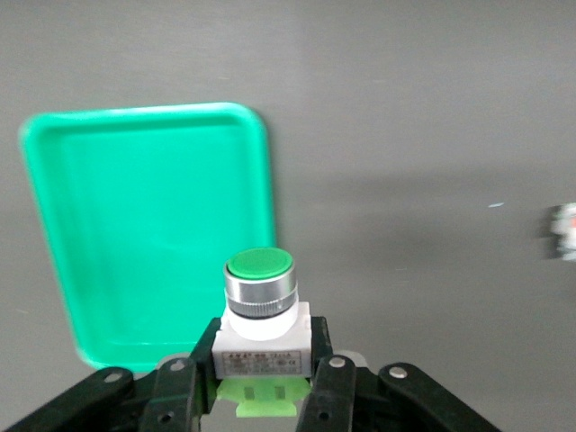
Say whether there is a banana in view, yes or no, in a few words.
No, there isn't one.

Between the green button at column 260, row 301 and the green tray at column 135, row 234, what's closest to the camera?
green button

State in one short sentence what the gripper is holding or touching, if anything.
The gripper is holding a white push-button unit with a green top and a silver ring.

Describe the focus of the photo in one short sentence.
The photo is somewhat blurry, especially the object at the right edge.

